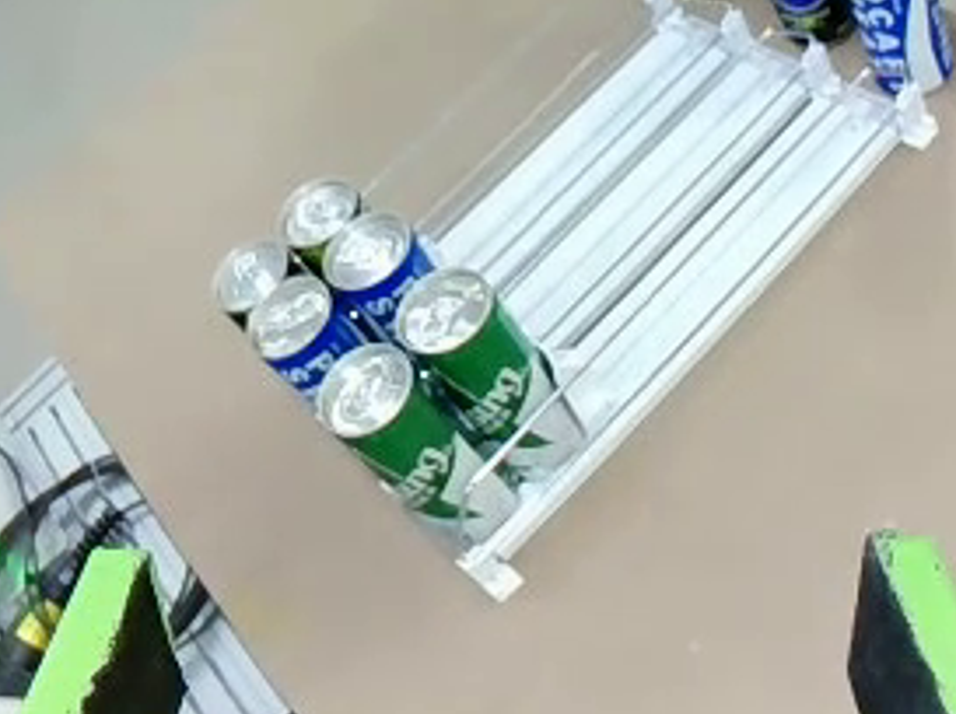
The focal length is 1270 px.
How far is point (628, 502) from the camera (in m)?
0.670
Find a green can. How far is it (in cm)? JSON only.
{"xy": [456, 327], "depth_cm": 60.7}
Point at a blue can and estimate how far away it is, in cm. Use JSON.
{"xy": [302, 330], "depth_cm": 64.8}
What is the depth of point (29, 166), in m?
2.865
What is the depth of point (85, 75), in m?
3.035
